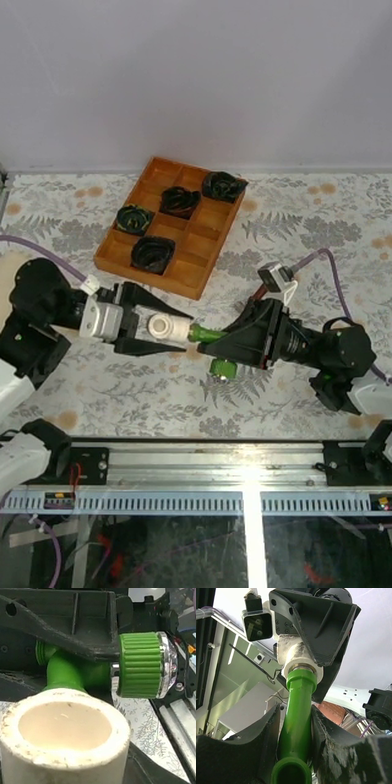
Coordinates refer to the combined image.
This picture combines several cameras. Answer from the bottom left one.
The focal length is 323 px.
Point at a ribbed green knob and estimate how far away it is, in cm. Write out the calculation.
Pixel: (141, 665)
Endpoints: (147, 698), (149, 632)
Size in the image = sqrt((149 - 147)^2 + (698 - 632)^2) = 66 px
Physical size ≈ 3.7 cm
Depth = focal length * physical size / size in the image = 323 * 3.7 / 66 = 18.1 cm
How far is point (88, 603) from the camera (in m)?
0.200
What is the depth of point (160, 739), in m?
0.494
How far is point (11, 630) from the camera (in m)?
0.219
